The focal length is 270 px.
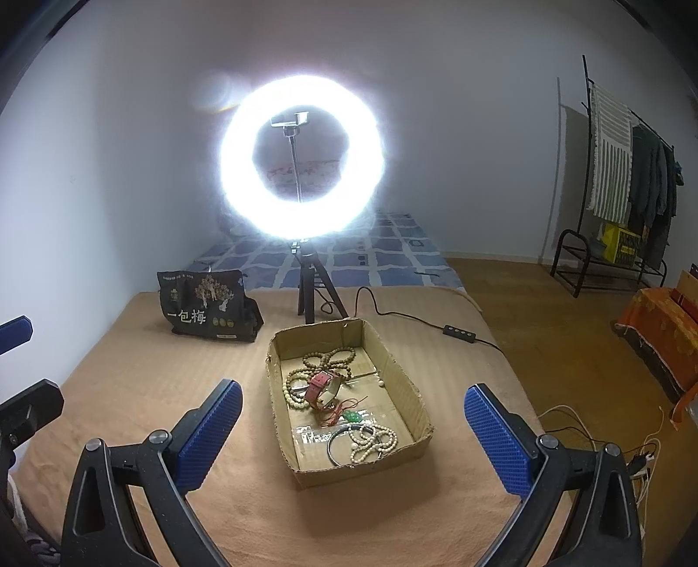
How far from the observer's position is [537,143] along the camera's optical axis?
51.57 inches

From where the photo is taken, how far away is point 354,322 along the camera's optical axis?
0.472 m

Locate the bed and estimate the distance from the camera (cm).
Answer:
(166, 393), 37.9 cm

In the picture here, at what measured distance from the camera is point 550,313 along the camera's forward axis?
1.181 m

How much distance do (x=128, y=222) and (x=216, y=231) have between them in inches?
23.58

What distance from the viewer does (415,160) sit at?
1475mm

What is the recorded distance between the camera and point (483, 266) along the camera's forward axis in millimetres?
1714

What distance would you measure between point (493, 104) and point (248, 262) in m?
1.765

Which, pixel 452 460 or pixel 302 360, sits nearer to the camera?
pixel 452 460

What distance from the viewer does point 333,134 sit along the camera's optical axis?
130.0 cm

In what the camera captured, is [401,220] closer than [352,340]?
No

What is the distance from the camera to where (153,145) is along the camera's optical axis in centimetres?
62.0

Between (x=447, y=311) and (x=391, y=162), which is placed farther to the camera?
(x=391, y=162)

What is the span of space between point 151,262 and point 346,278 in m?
0.681

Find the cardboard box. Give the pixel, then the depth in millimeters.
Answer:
(395,371), 377 millimeters

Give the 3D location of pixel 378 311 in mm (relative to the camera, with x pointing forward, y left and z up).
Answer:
(608, -62, -19)

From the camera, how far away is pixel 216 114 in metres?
0.973

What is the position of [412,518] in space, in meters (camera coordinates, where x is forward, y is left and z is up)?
(0.228, -0.071, -0.248)

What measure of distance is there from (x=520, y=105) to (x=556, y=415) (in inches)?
73.56
